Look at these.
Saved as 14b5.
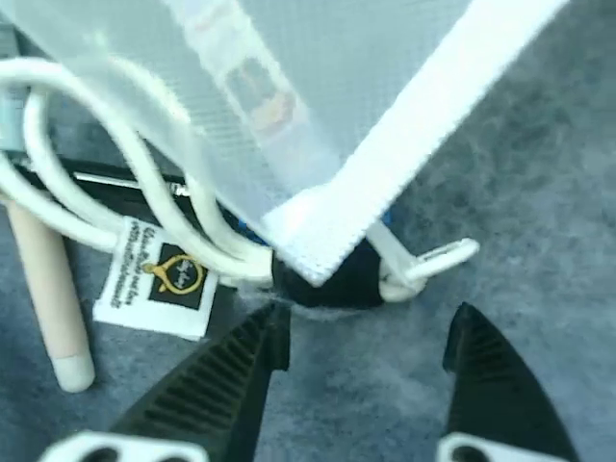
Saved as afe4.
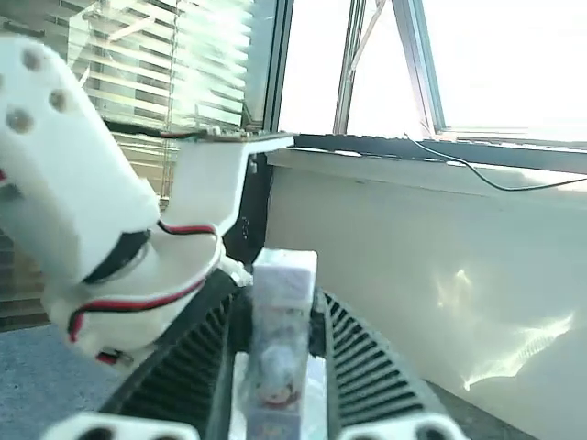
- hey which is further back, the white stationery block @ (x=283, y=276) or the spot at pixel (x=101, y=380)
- the spot at pixel (x=101, y=380)
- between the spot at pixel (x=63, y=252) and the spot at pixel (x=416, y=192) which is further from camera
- the spot at pixel (x=416, y=192)
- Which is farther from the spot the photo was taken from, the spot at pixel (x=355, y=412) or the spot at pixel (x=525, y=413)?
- the spot at pixel (x=525, y=413)
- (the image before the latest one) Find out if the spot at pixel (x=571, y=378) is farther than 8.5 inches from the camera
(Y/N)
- N
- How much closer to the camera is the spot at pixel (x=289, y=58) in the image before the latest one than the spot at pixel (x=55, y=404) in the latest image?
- 11.1 inches
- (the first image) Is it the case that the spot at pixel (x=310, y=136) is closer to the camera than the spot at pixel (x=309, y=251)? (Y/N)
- N
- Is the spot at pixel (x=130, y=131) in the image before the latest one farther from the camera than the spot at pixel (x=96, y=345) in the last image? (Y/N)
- N
